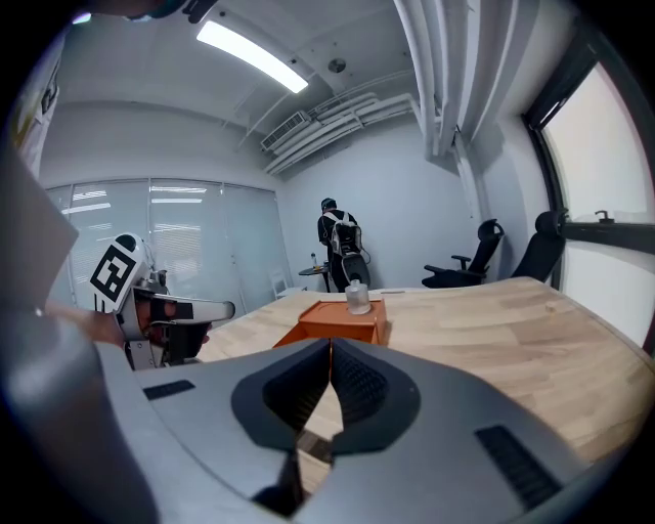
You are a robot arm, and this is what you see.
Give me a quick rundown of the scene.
A gripper with dark fingers is over a wooden table in a white room, with an orange box and a clear container ahead of it. A person in dark clothing stands near the back wall, with black chairs by the window on the right. Another device with a black-and-white square marker is on the left, in front of glass panels.
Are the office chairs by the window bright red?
No, the chairs by the window are black.
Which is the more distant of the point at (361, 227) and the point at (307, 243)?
The point at (307, 243).
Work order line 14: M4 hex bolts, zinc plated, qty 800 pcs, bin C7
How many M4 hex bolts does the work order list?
It lists 800 pcs of M4 hex bolts.
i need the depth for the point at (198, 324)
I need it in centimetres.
15 cm.
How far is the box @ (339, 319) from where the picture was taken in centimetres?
42 cm.
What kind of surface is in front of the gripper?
It's a light wood tabletop with visible grain.
